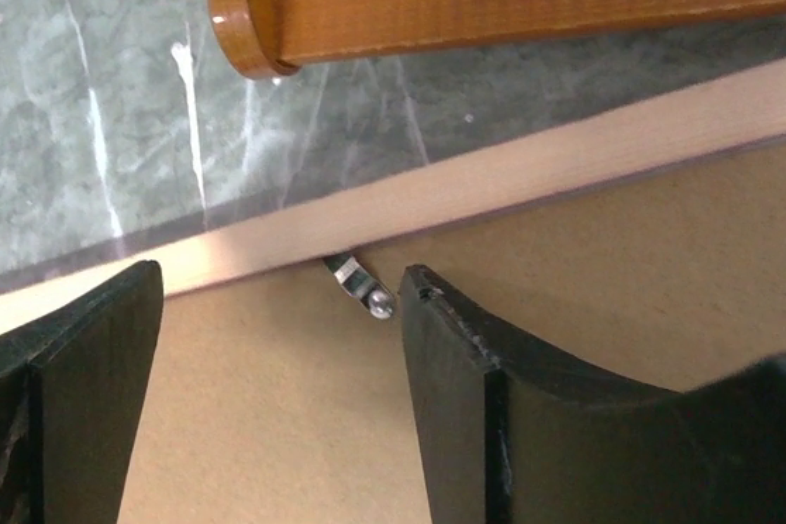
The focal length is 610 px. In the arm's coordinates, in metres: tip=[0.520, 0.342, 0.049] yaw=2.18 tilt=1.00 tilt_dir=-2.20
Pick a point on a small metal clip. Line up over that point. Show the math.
Small metal clip: at (361, 286)
Going straight down, the gripper lands at: (319, 272)
Error right in the picture ~ 0.012 m
Error up in the picture ~ -0.004 m
Picture right, in the arm's axes = (cos(yaw), sin(yaw)) = (cos(2.18), sin(2.18)) = (-0.572, 0.820)
Picture up, in the arm's axes = (-sin(yaw), cos(yaw)) = (-0.820, -0.572)
Move = error right * picture right + error up * picture up = 0.012 * (-0.572, 0.820) + (-0.004) * (-0.820, -0.572) = (-0.004, 0.012) m
Target = tip + move = (0.520, 0.342) + (-0.004, 0.012) = (0.516, 0.354) m
Distance to move = sqrt((-0.004)**2 + 0.012**2) = 0.013 m
Lined up before the move (within 0.02 m)? 0.013 < 0.02, so yes
